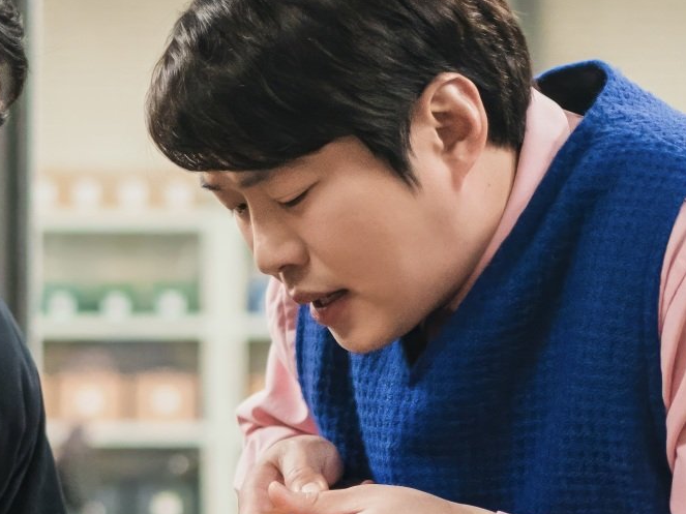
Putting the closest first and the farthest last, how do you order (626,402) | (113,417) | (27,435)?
(626,402) < (27,435) < (113,417)

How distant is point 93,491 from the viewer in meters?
7.12

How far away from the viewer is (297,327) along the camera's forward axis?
6.04 ft

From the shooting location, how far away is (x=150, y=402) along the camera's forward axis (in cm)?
713

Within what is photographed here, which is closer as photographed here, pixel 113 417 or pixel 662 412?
pixel 662 412

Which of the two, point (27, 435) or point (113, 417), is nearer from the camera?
point (27, 435)

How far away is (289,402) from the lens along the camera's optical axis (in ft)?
6.15

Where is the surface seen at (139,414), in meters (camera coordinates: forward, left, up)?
(7.14, 0.90, -0.70)

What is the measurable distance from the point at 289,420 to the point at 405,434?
32 centimetres

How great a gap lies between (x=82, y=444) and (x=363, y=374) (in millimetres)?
5429

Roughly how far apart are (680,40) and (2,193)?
13.0 ft

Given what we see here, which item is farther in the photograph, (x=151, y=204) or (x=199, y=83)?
(x=151, y=204)

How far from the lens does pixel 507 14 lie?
5.14 ft

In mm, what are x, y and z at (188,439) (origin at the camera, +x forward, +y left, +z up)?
(7116, 678, -807)

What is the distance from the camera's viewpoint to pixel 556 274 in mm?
1487

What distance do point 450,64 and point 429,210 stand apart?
13 cm

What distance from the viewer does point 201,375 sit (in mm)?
7097

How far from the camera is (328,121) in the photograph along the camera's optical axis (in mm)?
1414

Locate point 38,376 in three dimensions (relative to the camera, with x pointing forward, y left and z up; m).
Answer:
(1.92, 0.37, -0.14)

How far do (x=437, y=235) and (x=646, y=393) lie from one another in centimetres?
23

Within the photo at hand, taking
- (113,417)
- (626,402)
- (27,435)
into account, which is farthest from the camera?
(113,417)

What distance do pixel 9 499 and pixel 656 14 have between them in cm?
528

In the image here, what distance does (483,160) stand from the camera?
1533 mm
